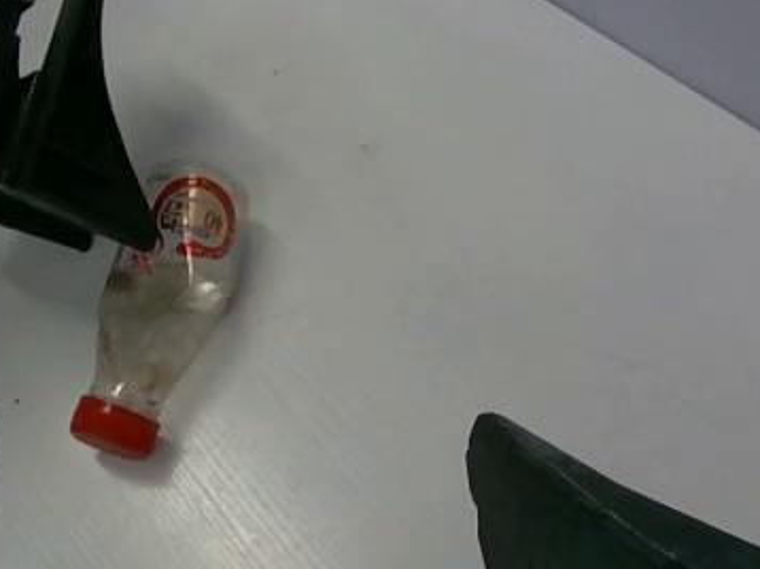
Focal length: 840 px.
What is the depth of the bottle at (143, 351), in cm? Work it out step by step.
Real span ≈ 14.8 cm
Opposite edges: (104, 451), (215, 171)
Span in the image = √((215 − 104)² + (451 − 171)²) = 301 px
Depth = focal length × real span / span in the image = 840 × 14.8 / 301 = 41.3 cm
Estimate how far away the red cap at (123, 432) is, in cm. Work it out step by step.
Real span ≈ 4.0 cm
Opposite edges: (74, 415), (156, 444)
Span in the image = √((156 − 74)² + (444 − 415)²) = 87 px
Depth = focal length × real span / span in the image = 840 × 4.0 / 87 = 38.6 cm
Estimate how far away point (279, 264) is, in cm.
43.9
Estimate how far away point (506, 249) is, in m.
0.420
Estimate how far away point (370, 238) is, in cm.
43.7
